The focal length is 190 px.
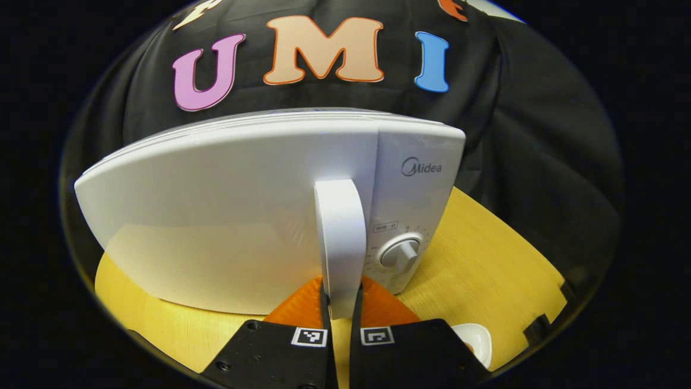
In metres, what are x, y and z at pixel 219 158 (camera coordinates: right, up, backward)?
(-0.061, 0.020, -0.076)

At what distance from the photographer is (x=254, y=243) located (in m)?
0.107

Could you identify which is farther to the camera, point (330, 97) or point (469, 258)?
point (330, 97)

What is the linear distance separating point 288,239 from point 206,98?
2.069ft

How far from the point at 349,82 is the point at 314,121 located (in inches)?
19.29

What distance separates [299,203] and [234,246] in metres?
0.059

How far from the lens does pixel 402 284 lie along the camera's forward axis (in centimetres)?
19.5

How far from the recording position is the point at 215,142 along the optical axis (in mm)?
72

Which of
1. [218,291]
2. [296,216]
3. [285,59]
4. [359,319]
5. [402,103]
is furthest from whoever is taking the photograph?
[402,103]

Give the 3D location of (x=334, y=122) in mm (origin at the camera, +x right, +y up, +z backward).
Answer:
(-5, 39, -85)

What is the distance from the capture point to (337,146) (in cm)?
8.8

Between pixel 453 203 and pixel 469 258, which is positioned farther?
pixel 453 203

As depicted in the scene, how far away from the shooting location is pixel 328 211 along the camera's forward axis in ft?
0.271

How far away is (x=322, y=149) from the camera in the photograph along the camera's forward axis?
0.284ft

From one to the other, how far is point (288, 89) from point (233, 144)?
1.609 feet

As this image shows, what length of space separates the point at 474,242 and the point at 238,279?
38.6cm

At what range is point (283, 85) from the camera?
431 millimetres

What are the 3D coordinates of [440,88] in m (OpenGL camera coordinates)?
(0.326, 0.410, -0.489)

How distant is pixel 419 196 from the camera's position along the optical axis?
12.0cm

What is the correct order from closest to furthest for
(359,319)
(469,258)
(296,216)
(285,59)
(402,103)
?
1. (359,319)
2. (296,216)
3. (469,258)
4. (285,59)
5. (402,103)

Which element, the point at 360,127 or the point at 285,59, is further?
the point at 285,59

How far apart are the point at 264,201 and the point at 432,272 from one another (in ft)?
0.907

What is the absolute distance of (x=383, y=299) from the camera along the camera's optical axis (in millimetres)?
98
